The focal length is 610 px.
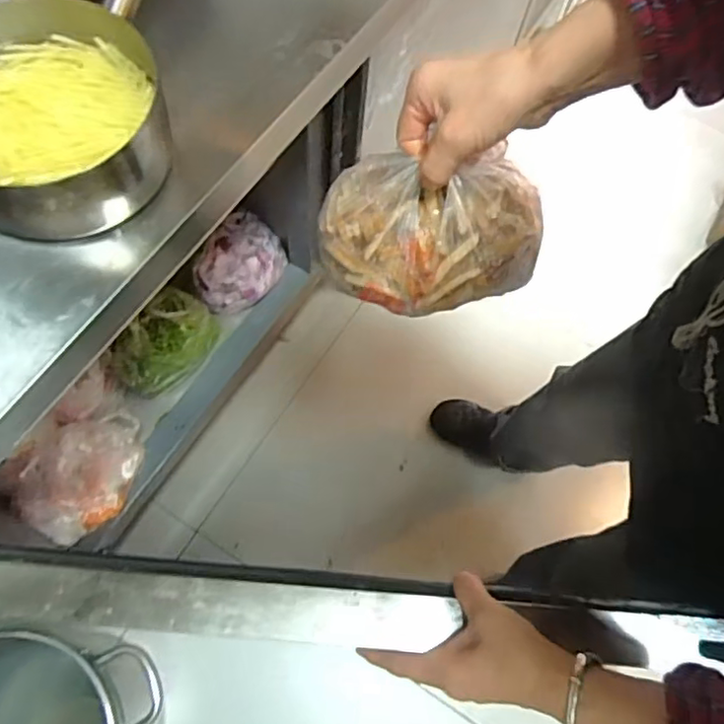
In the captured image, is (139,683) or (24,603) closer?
(24,603)

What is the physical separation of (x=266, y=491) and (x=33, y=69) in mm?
860

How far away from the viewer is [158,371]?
1001mm

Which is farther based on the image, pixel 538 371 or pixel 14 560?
pixel 538 371

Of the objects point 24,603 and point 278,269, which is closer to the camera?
point 24,603

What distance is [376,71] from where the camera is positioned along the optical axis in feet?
2.528

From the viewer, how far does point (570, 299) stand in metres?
1.531

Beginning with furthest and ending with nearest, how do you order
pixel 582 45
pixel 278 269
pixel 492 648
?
pixel 278 269 → pixel 492 648 → pixel 582 45

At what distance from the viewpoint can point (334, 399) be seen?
1301 mm

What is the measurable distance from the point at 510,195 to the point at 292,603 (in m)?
0.349

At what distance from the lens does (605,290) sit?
1542 millimetres

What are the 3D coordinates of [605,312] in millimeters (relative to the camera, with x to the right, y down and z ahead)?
(592, -121, 1489)

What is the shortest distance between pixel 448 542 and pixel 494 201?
905 millimetres

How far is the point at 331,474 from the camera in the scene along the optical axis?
1245 millimetres

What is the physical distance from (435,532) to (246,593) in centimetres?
80.9

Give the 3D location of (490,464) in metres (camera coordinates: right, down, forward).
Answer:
(0.265, 0.210, 1.259)

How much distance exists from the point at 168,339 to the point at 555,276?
98.9 cm

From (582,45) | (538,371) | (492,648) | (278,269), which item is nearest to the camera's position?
(582,45)

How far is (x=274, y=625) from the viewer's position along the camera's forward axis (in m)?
0.465

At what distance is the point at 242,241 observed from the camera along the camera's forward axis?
1095mm

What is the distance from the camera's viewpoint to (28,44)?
1.711 ft

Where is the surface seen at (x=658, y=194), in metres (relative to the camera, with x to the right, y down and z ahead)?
(0.747, -0.421, 1.542)

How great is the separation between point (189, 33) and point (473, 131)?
0.435 meters
